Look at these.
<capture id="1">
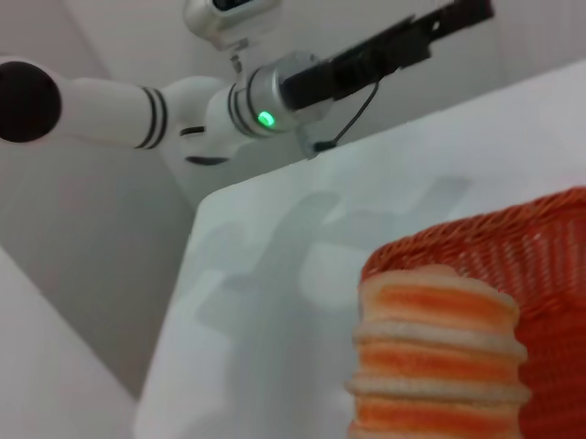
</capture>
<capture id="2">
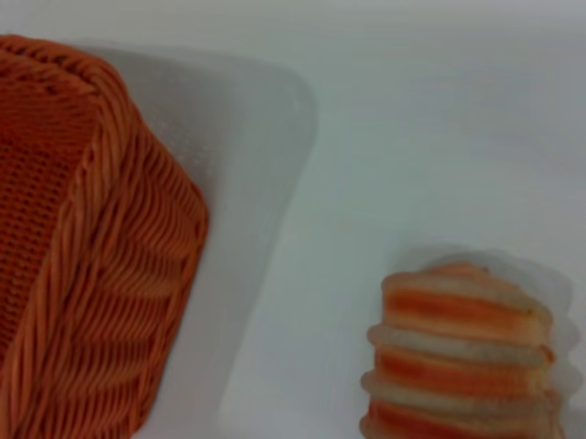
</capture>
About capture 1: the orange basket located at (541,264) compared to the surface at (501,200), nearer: orange basket located at (541,264)
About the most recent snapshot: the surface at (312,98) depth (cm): 30.3
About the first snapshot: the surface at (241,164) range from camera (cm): 104.7
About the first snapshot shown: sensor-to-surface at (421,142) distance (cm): 74.9
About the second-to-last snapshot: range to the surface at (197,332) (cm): 62.5
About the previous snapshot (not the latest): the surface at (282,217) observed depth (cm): 74.4
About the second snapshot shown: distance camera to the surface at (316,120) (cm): 30.0
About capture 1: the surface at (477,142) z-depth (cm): 69.4
